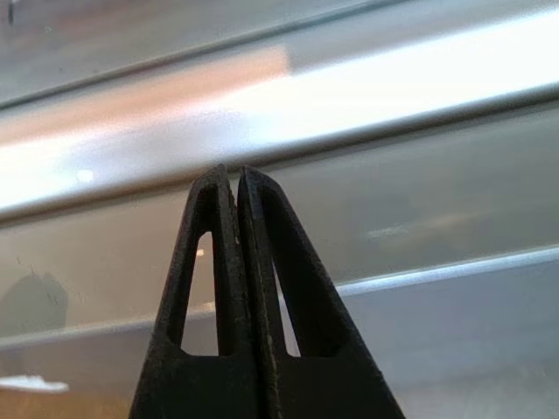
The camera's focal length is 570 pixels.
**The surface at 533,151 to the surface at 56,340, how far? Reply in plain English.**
Straight line: 22.4 cm.

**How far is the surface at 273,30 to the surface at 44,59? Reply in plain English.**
~10.2 cm

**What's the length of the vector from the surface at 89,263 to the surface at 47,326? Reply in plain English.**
roughly 3.5 cm

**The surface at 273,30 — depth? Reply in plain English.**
Looks like 23.0 cm.

